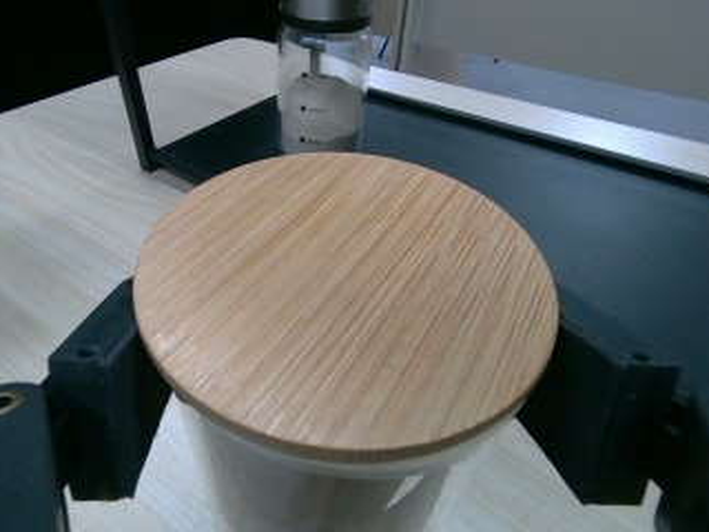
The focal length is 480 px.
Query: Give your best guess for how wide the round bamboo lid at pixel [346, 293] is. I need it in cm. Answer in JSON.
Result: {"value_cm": 5.8}
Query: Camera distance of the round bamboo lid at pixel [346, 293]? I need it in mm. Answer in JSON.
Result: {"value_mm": 68}
